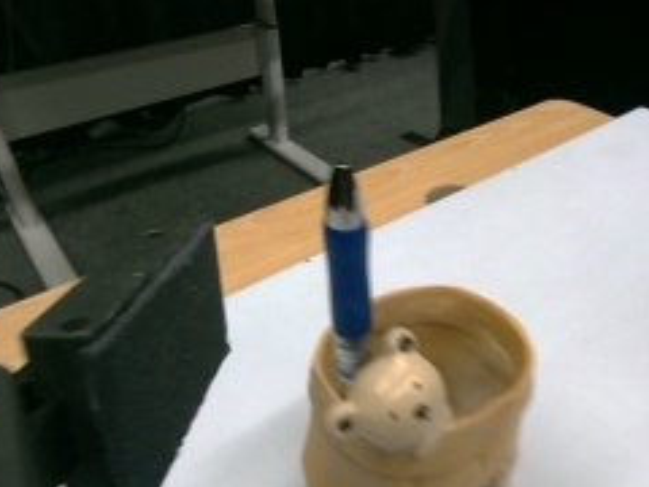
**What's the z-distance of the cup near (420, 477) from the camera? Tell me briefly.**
Roughly 18 cm.

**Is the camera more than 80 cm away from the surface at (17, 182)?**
yes

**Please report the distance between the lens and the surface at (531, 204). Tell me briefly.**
The depth is 42 cm.

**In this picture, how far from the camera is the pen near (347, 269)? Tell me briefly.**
Depth: 15 cm.

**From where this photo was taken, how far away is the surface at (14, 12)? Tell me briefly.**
It's about 174 cm away.

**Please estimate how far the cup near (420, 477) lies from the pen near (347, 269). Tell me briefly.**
~8 cm

